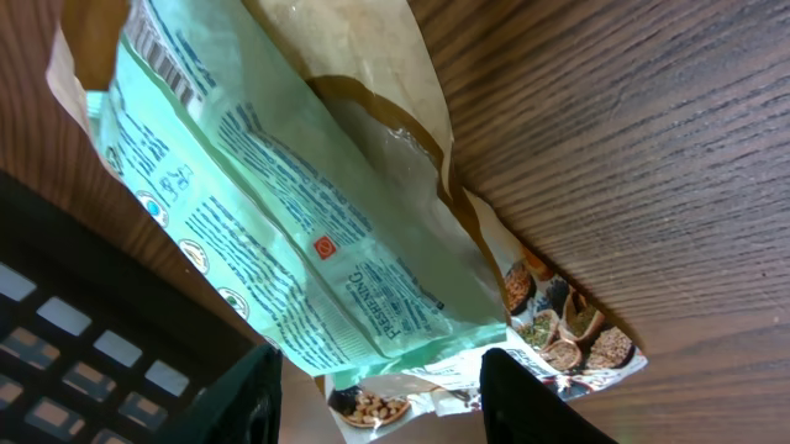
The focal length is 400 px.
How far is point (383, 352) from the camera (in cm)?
10.9
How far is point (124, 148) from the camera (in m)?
0.104
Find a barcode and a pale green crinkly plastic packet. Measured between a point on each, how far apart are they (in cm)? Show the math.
Barcode: pixel (143, 36), depth ≈ 8.7 cm
Pale green crinkly plastic packet: pixel (224, 143), depth ≈ 9.2 cm
Gap across the image ≈ 2.8 cm
Depth gap = 9.2 − 8.7 = 0.5 cm
Straight-line distance = √(gap across the image² + depth gap²) = √(2.8² + 0.5²) = 2.8 cm
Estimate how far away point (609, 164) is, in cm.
10.6
